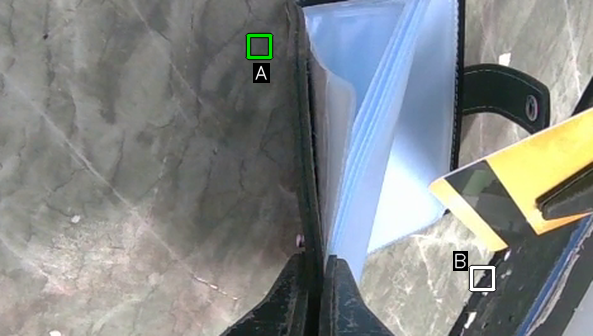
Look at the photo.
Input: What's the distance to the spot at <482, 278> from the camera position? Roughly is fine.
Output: 286 millimeters
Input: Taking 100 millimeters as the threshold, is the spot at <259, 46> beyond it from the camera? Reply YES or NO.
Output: YES
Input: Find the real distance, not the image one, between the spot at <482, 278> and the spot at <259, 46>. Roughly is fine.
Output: 187 millimeters
